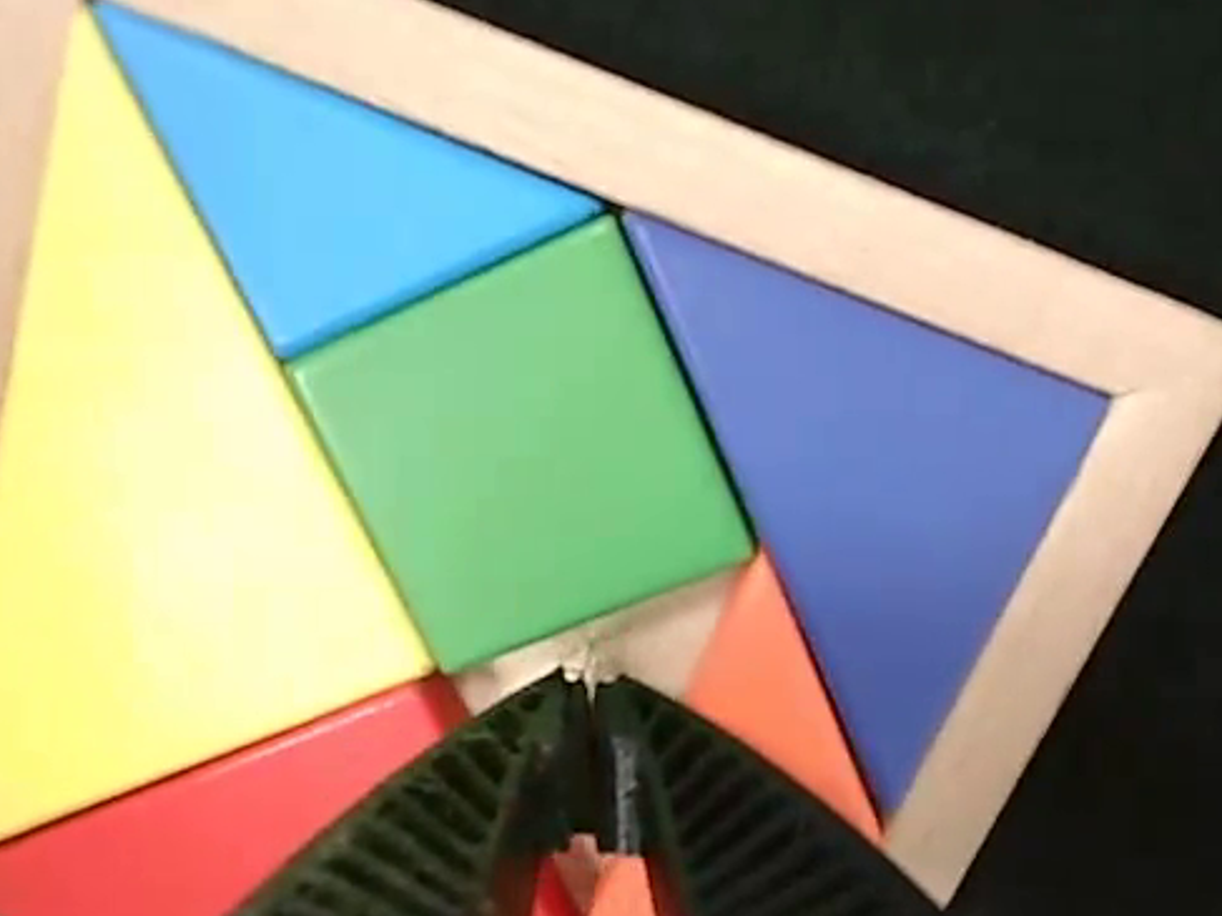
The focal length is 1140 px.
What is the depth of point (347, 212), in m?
0.111
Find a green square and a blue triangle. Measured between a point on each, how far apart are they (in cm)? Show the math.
Green square: at (510, 425), depth ≈ 11.6 cm
Blue triangle: at (342, 212), depth ≈ 11.1 cm
Offset in the image plane ≈ 2.5 cm
Depth offset = 11.6 - 11.1 = 0.5 cm
Total distance = √(offset in the image plane² + depth offset²) = √(2.5² + 0.5²) = 2.5 cm
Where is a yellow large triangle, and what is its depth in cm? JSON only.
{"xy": [181, 591], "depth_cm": 12.7}
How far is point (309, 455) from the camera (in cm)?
12.0
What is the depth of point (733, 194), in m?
0.108
